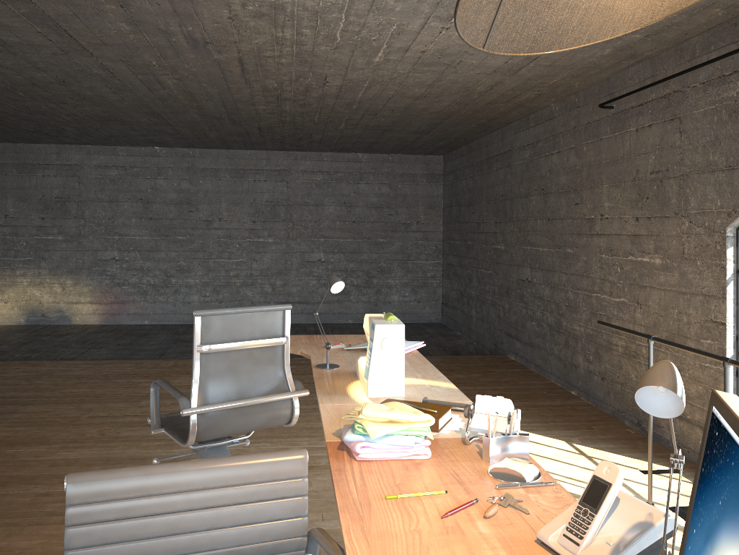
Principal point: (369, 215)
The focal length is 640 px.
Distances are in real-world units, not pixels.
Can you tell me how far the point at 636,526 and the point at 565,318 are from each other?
4516mm

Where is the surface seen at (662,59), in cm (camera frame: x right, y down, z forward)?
(190, -101, 413)

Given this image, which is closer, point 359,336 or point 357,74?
point 359,336

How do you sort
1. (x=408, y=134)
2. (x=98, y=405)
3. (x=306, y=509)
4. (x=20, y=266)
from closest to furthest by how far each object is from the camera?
(x=306, y=509), (x=98, y=405), (x=408, y=134), (x=20, y=266)

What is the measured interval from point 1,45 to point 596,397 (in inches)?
194

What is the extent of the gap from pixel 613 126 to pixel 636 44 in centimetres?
88

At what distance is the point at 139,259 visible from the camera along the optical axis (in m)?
9.33

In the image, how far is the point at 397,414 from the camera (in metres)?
1.71

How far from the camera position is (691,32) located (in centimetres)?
370

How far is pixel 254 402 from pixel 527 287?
14.0 feet

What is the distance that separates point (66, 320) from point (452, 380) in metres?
6.18

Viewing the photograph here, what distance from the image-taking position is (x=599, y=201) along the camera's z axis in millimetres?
4930

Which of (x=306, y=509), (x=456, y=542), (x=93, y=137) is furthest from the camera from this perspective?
(x=93, y=137)

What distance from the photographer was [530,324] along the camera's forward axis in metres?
6.29

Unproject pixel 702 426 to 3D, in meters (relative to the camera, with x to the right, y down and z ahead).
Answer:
(1.92, 1.22, 3.67)

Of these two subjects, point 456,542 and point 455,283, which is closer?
point 456,542

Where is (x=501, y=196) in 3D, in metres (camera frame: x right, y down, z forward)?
(1.49, -0.21, 7.18)

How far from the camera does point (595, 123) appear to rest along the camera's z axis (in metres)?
5.01

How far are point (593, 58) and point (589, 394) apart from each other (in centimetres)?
259

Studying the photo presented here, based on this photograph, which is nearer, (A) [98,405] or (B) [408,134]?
(A) [98,405]

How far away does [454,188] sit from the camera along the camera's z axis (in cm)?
924

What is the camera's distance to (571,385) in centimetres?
535

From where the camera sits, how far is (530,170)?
633cm
